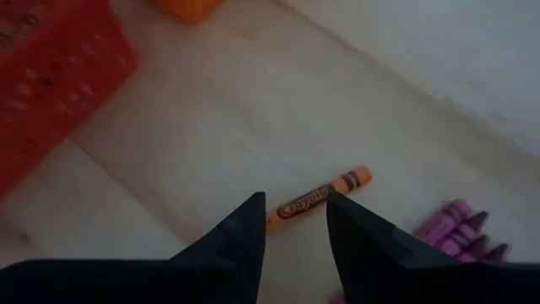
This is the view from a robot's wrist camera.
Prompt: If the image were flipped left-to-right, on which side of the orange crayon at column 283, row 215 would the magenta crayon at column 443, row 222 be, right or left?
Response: left

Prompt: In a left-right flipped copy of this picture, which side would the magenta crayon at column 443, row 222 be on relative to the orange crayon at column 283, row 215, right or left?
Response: left

